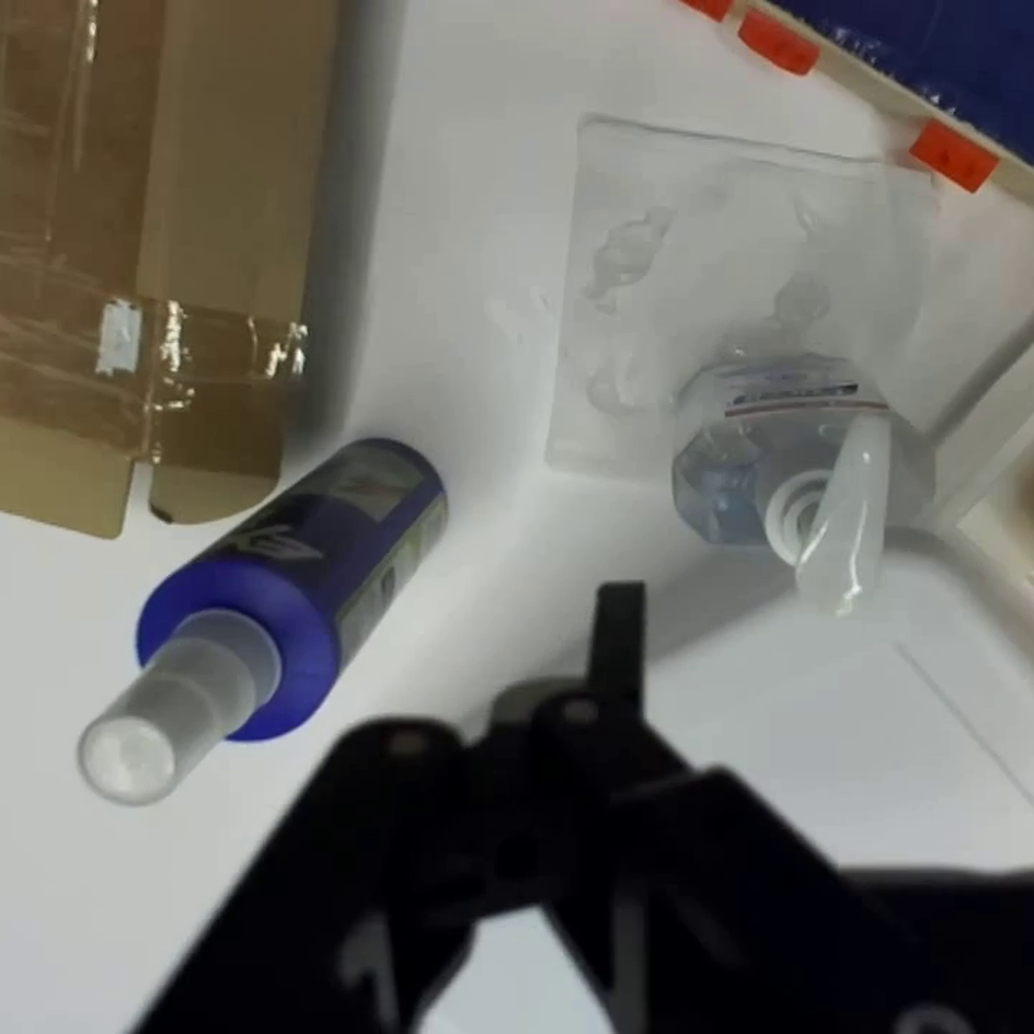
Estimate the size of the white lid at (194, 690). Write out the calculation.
True size ≈ 5.1 cm
Endpoints: (95, 790), (258, 627)
Apparent size = √((258 - 95)² + (790 - 627)²) = 231 px
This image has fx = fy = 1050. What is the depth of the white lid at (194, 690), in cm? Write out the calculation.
Distance = focal length · true size / apparent size = 1050 · 5.1 / 231 = 23.2 cm
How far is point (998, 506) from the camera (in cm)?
39.6
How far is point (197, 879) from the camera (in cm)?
44.9
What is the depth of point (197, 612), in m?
0.258
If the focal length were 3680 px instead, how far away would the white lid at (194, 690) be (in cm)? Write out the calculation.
Distance = focal length · true size / apparent size = 3680 · 5.1 / 231 = 81.2 cm
